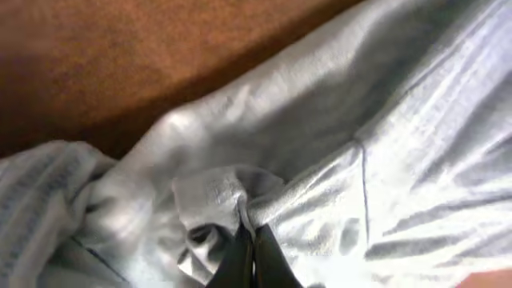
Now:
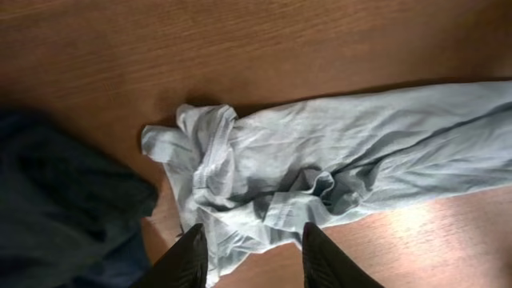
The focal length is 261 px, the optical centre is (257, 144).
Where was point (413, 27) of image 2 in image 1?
out of view
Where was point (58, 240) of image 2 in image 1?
out of view
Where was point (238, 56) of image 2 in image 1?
out of view
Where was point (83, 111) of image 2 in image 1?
out of view
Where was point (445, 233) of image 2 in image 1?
out of view
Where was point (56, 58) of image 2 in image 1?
out of view
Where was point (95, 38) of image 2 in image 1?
out of view
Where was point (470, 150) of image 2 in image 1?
out of view
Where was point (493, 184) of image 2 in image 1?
out of view
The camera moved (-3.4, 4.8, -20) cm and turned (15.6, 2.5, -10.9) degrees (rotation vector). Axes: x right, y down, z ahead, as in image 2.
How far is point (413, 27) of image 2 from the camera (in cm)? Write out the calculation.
Same point in image 1: out of view, so can't triangulate
Depth ≈ 30.3 cm
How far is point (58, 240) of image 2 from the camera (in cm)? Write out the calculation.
Same point in image 1: out of view, so can't triangulate
Depth ≈ 23.3 cm
